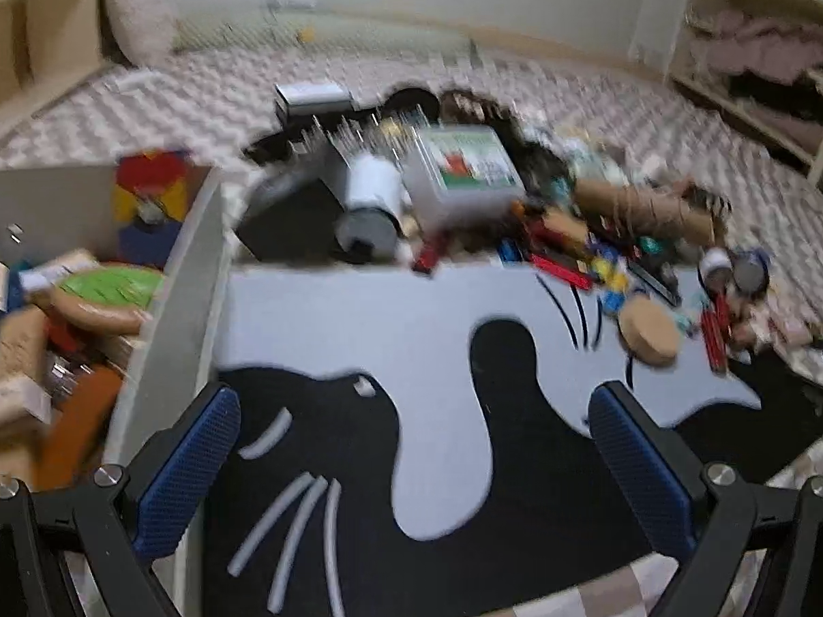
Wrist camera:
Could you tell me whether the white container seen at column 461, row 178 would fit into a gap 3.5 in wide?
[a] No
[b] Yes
a
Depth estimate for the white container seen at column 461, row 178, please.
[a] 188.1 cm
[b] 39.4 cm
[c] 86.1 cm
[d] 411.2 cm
b
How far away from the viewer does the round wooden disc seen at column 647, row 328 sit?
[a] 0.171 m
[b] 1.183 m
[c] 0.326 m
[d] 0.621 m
c
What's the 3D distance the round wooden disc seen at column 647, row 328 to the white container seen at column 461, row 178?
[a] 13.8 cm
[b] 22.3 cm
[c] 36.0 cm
b
